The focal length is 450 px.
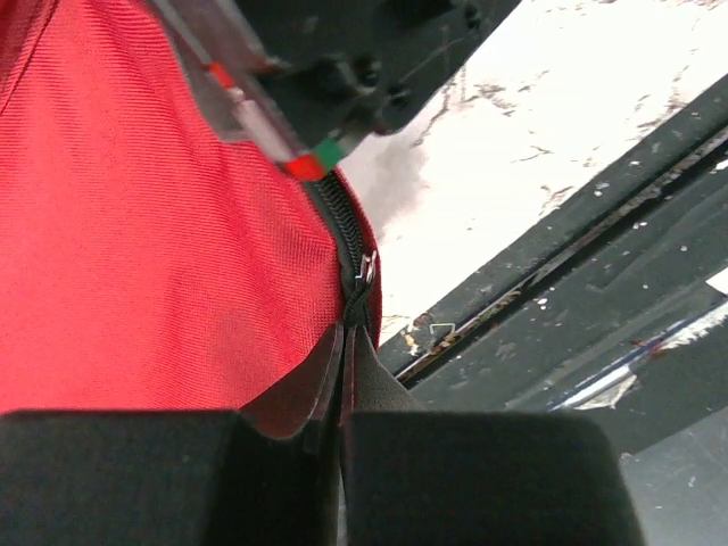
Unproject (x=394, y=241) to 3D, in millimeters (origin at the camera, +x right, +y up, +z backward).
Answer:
(12, 16, -196)

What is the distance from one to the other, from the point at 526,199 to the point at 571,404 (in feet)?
0.394

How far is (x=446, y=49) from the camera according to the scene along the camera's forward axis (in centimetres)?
6.4

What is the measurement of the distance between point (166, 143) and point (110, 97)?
0.079ft

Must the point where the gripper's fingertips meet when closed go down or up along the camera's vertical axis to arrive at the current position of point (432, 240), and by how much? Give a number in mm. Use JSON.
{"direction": "up", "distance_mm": 35}

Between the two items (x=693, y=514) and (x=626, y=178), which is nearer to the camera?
(x=626, y=178)

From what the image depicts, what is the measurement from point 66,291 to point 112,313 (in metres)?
0.021

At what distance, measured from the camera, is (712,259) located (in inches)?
7.65

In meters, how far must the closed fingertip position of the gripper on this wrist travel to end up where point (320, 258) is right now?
0.038

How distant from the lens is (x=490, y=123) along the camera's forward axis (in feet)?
0.557

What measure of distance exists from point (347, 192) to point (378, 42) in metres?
0.095

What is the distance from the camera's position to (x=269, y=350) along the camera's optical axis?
203 millimetres

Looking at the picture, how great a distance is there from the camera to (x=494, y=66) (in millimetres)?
160

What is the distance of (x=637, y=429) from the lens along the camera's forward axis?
0.242 m

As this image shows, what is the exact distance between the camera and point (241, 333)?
0.660ft

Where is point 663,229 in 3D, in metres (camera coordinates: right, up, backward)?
(0.127, 0.021, -0.189)

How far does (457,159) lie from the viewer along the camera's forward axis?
177 millimetres

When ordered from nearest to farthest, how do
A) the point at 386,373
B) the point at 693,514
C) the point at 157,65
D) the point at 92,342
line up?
the point at 386,373
the point at 157,65
the point at 92,342
the point at 693,514

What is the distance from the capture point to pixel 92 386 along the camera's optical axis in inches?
8.63

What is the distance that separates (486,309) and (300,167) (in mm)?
172

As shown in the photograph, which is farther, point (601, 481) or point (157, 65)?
point (157, 65)

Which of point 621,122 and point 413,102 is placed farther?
point 621,122

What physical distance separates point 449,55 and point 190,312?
0.167 m

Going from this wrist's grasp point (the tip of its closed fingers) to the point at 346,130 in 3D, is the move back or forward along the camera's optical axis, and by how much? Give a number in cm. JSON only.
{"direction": "back", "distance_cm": 8.9}

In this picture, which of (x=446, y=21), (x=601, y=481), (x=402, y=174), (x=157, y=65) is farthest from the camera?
(x=402, y=174)

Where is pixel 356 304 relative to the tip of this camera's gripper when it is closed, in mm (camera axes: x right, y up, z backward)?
(2, 9, -22)

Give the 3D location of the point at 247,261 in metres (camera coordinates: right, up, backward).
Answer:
(-0.049, 0.007, -0.183)
